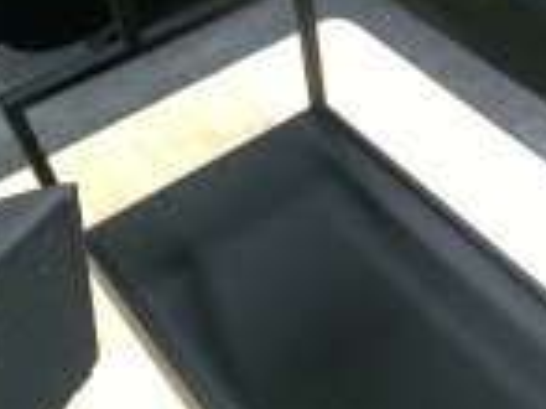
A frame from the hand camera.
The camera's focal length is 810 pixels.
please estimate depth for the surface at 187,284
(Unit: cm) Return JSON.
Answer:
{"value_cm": 51.5}
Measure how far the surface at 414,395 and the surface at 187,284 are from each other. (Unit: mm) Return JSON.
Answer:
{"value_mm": 158}
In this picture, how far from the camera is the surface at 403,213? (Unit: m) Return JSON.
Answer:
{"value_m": 0.531}
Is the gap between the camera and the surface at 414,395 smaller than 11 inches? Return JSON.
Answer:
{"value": false}
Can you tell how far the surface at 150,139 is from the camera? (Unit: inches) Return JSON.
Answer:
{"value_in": 25.0}
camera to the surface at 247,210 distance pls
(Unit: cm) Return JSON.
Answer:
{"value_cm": 55.1}
